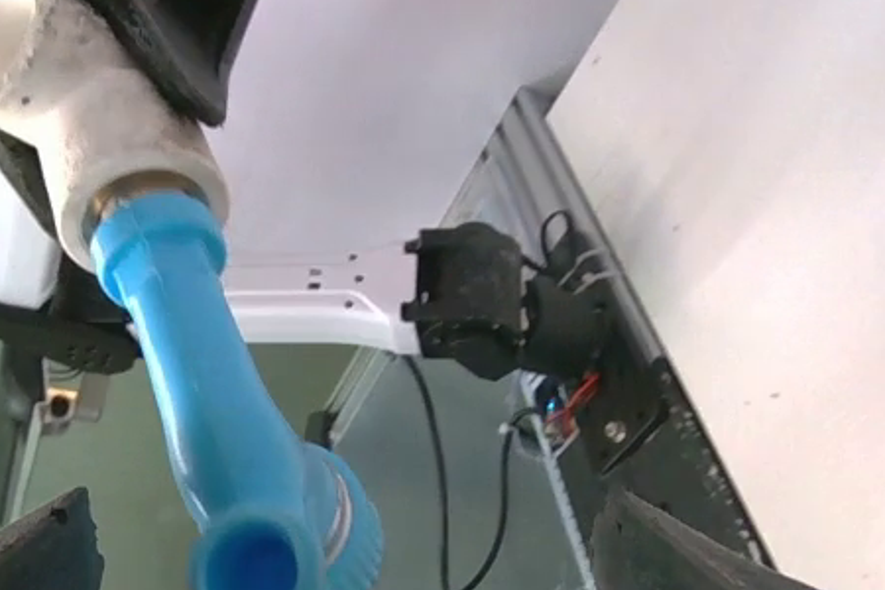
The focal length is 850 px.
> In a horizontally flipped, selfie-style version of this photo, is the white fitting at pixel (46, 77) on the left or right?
right
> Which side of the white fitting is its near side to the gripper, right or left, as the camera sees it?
right
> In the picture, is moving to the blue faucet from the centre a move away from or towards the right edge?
away from
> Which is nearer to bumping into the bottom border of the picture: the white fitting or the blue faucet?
the blue faucet
